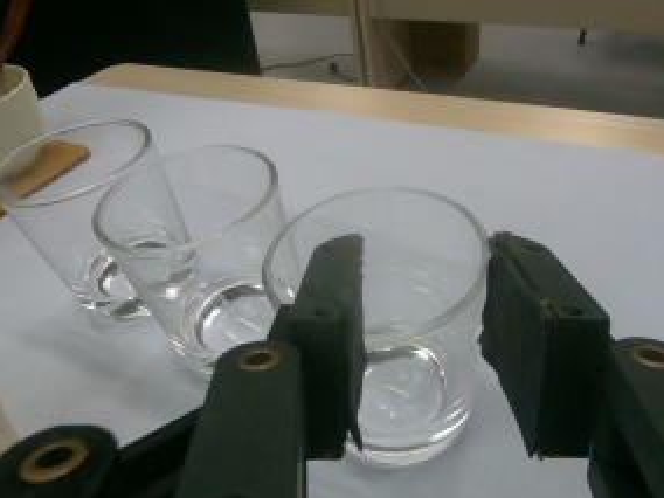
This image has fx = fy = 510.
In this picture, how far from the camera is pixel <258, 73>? I'd estimate 160.6 centimeters.
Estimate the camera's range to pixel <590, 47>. 204.2 centimeters from the camera.
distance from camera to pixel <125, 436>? Maybe 22.9 centimeters.
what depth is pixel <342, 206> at Estimated at 18.9 centimeters.
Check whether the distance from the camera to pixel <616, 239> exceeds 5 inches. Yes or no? yes
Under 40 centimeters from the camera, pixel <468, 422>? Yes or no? yes
